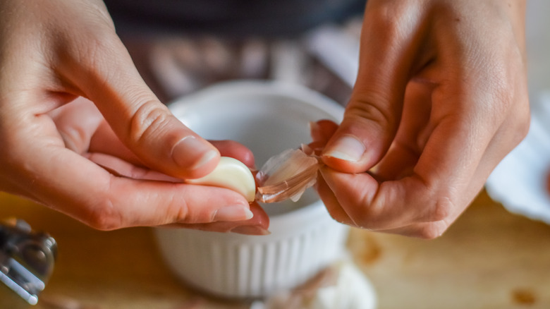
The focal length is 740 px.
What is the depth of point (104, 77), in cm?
22.9
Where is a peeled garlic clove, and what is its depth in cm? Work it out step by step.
Position in the image: (230, 178)
Endpoints: (185, 179), (255, 183)
Size in the image = √((255 − 185)² + (183 − 179)²) = 70 px
Actual size ≈ 2.3 cm
Distance from the camera = focal length × actual size / size in the image = 740 × 2.3 / 70 = 24.3 cm
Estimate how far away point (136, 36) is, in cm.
36.6
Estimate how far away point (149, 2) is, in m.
0.351
